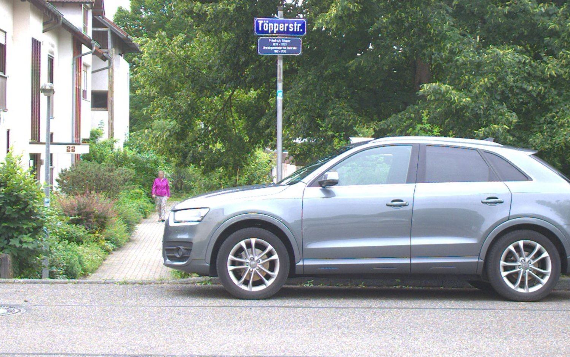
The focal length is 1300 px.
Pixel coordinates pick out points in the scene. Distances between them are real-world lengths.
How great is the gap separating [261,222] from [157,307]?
4.78ft

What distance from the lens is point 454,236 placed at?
12.4 m

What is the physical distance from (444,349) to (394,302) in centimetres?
284

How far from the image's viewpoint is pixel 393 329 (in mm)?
10581

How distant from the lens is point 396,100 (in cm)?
1876

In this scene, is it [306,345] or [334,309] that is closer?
[306,345]

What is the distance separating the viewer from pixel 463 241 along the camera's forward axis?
490 inches

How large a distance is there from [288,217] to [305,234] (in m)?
0.23

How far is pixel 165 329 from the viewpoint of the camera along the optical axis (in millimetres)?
10405

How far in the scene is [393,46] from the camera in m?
16.4

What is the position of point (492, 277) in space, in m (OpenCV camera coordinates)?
(1.98, 0.94, 12.55)

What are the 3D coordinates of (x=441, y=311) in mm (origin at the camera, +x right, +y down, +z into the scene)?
(1395, 1179, 11708)

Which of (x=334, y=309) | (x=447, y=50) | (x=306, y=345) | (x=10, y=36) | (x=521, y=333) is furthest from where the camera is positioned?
(x=10, y=36)

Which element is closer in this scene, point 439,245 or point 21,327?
point 21,327

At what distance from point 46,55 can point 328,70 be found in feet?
74.6

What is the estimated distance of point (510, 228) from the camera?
12.4 m

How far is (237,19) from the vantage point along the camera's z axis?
1802cm

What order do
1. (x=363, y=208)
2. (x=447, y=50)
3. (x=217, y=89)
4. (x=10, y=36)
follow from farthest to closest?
1. (x=10, y=36)
2. (x=217, y=89)
3. (x=447, y=50)
4. (x=363, y=208)

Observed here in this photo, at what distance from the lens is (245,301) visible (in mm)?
12354

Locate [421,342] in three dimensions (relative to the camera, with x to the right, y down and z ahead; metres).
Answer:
(1.03, 1.23, 9.91)

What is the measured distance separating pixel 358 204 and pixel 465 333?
7.85 feet

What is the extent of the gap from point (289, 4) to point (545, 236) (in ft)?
18.6

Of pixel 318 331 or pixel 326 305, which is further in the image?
pixel 326 305
